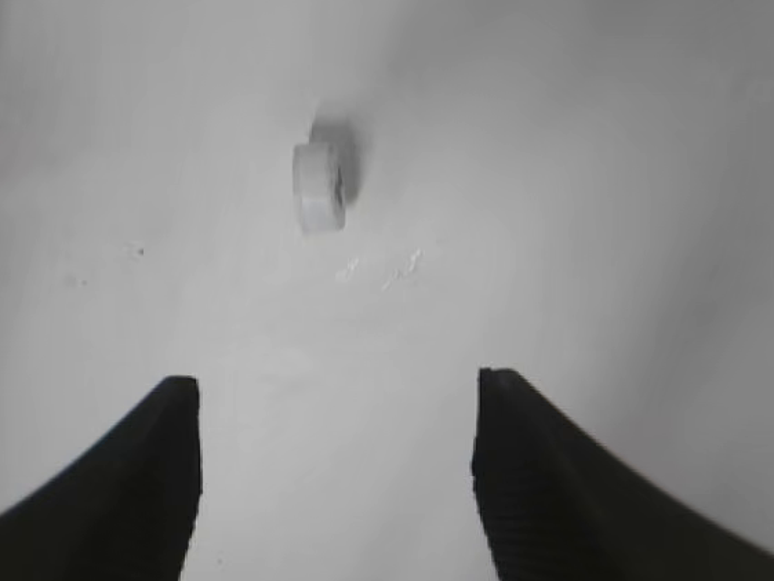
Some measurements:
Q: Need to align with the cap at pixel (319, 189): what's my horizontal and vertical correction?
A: 0.004 meters left / 0.013 meters up
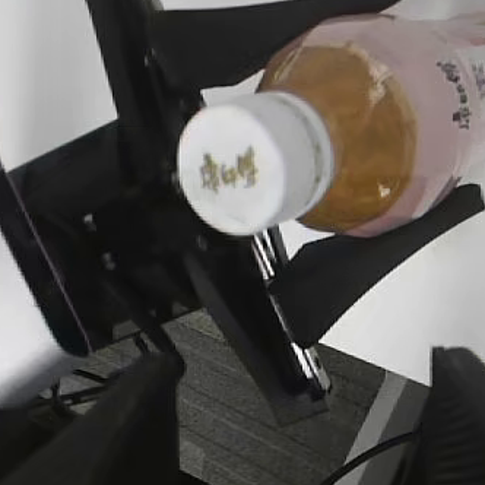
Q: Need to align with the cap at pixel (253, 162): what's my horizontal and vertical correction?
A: 0.010 meters left / 0.026 meters up
